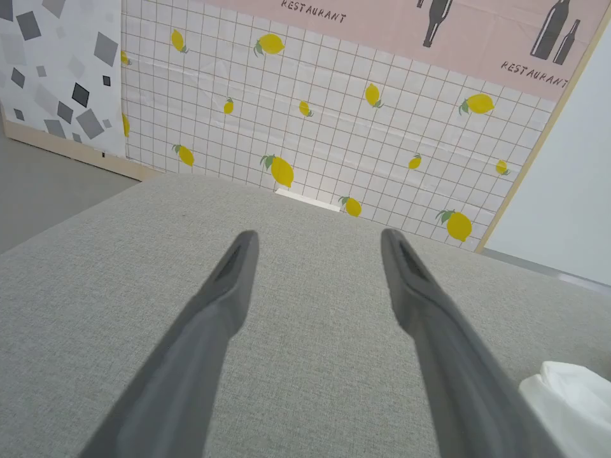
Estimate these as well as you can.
* **camera-nearest of pixel <419, 230> and pixel <130, 265>:** pixel <130, 265>
* **depth at pixel <193, 75>:** 91.2 cm
* **distance from pixel <3, 76> to pixel <193, 75>:** 75.0 cm
* **estimated depth of pixel <16, 268>:** 28.0 cm
* **point-to-point distance pixel <16, 268>–pixel <130, 265>:** 9.9 cm
